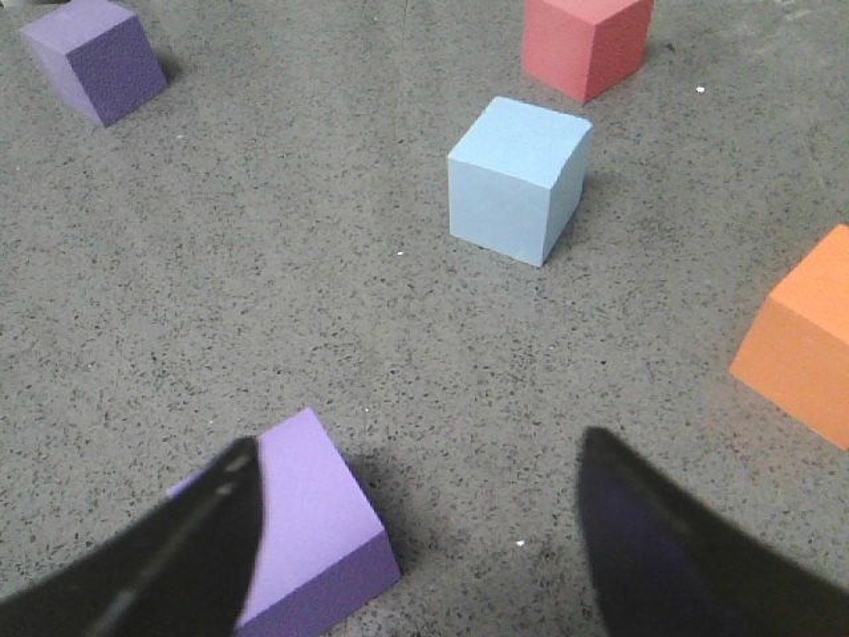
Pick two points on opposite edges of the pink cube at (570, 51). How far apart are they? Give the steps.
Real span: about 8.5 cm
Edge pixels: (523, 51), (644, 51)
Apparent span = 644 - 523 = 121 px
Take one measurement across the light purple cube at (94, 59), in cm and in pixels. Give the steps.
Real span: about 8.0 cm
Edge pixels: (52, 84), (143, 32)
Apparent span = sqrt((143 - 52)^2 + (84 - 32)^2) = 105 px
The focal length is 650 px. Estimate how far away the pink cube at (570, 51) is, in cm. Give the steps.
Depth = focal length * real span / apparent span = 650 * 8.5 / 121 = 45.7 cm
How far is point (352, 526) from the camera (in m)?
0.233
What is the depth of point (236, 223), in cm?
41.6
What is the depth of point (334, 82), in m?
0.503
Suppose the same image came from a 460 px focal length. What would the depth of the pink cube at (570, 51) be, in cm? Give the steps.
Depth = focal length * real span / apparent span = 460 * 8.5 / 121 = 32.3 cm
